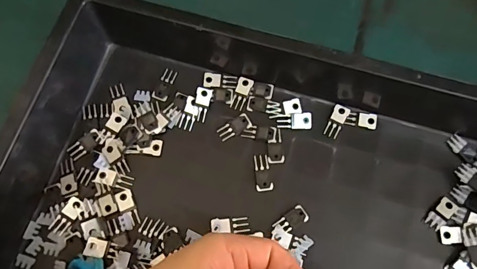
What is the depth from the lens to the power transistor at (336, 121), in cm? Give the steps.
Edges: (343, 106), (329, 137)
Physical span across the line of sight ≈ 3.5 cm
Span in pixels = √((343 − 329)² + (137 − 106)²) = 34 px
Focal length ≈ 370 px
Distance = focal length × physical span ÷ span in pixels = 370 × 3.5 ÷ 34 = 38.1 cm
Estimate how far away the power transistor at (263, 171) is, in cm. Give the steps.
Edges: (262, 154), (265, 191)
Physical span across the line of sight ≈ 3.6 cm
Span in pixels = √((265 − 262)² + (191 − 154)²) = 37 px
Distance = focal length × physical span ÷ span in pixels = 370 × 3.6 ÷ 37 = 36.0 cm
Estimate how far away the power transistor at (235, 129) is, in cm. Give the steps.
Edges: (218, 136), (249, 119)
Physical span across the line of sight ≈ 3.5 cm
Span in pixels = √((249 − 218)² + (136 − 119)²) = 35 px
Distance = focal length × physical span ÷ span in pixels = 370 × 3.5 ÷ 35 = 37.0 cm
